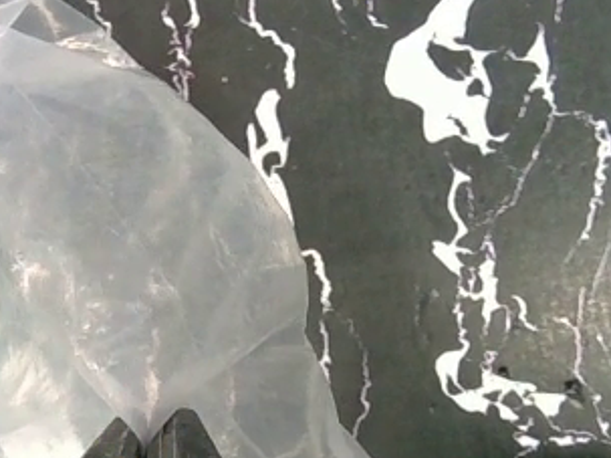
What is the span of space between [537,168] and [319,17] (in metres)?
0.08

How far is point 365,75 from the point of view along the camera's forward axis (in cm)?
22.5

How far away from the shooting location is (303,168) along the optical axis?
9.12 inches

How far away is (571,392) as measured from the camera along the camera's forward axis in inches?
7.40

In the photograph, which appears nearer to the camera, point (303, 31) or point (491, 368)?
point (491, 368)

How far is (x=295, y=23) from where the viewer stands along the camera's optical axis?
0.786 feet

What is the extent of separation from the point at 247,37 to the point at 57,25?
82 millimetres

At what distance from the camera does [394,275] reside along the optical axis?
21.4cm

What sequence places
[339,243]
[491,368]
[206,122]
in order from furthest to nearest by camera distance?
[206,122]
[339,243]
[491,368]

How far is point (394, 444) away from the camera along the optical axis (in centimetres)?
20.7

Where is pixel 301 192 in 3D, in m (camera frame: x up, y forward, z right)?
(0.010, 0.231, -0.002)

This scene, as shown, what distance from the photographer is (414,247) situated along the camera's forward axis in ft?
0.70

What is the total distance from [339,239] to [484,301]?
0.143 feet

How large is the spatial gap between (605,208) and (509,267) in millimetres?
25

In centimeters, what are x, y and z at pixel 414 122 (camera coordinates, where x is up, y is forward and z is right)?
(2.7, 21.6, 2.7)

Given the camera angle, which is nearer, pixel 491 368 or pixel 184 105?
pixel 491 368

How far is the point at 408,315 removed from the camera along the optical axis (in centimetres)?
21.0

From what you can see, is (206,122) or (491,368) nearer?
(491,368)

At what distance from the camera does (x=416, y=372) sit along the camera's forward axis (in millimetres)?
207

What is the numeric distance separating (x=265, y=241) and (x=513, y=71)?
0.246ft

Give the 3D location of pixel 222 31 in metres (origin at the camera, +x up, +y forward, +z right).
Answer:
(0.060, 0.253, -0.026)

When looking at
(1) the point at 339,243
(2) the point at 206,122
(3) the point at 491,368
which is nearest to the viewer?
(3) the point at 491,368
